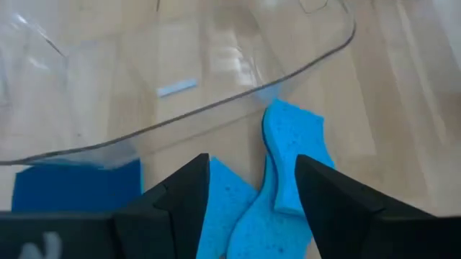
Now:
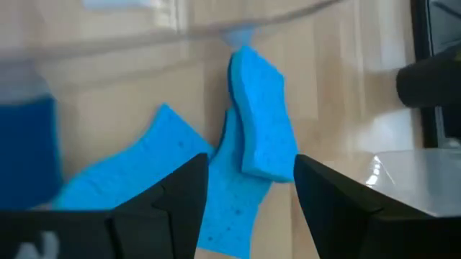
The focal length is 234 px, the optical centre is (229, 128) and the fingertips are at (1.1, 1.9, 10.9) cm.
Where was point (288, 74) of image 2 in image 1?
[331, 116]
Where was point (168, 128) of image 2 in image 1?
[216, 176]
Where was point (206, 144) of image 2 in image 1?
[251, 189]
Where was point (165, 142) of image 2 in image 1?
[215, 190]
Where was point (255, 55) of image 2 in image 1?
[286, 105]
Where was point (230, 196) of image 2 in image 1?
[270, 234]
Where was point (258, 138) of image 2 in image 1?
[288, 177]
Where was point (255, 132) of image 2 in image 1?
[284, 171]
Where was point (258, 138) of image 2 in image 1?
[287, 177]
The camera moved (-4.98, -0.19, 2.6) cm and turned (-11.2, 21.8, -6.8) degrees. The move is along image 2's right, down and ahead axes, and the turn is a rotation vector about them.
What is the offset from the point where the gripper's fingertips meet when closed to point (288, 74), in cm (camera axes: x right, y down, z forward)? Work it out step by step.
Match in image 1: (331, 116)
Lens distortion: small
With the camera's turn undone = (331, 116) rotated by (11.2, -21.8, 6.8) degrees = (241, 78)
Shift in x = 241 - 288 = -47 px
Pixels from centre = 241 - 229 = 12 px
Depth = (focal length * move right - pixels from centre * move ahead) / shift = (234 * (-4.98) - 12 * 2.6) / (-47) = (-1165.32 - 31.2) / (-47) = -1196.52 / (-47) = 25.5 cm
Right of the camera = (x - centre x) * depth / focal length = (288 - 229) * 25.5 / 234 = 6.4 cm
Down from the camera = (y - centre y) * depth / focal length = (74 - 128) * 25.5 / 234 = -5.9 cm
From the fingertips = (right, down, depth) - fingertips = (6.4, -5.9, 25.5) - (1.1, 1.9, 10.9) = (5.3, -7.8, 14.6) cm
Between the fingers? no
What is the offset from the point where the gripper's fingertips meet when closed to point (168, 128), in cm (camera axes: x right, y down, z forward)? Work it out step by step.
Match in image 1: (216, 176)
Lens distortion: small
With the camera's turn undone = (216, 176) rotated by (11.2, -21.8, 6.8) degrees = (118, 124)
Shift in x = 118 - 168 = -50 px
Pixels from centre = 118 - 229 = -111 px
Depth = (focal length * move right - pixels from centre * move ahead) / shift = (234 * (-4.98) - (-111) * 2.6) / (-50) = (-1165.32 - (-288.6)) / (-50) = -876.72 / (-50) = 17.5 cm
Right of the camera = (x - centre x) * depth / focal length = (168 - 229) * 17.5 / 234 = -4.6 cm
Down from the camera = (y - centre y) * depth / focal length = (128 - 128) * 17.5 / 234 = 0.0 cm
From the fingertips = (right, down, depth) - fingertips = (-4.6, 0.0, 17.5) - (1.1, 1.9, 10.9) = (-5.7, -1.9, 6.6) cm
Between the fingers? no
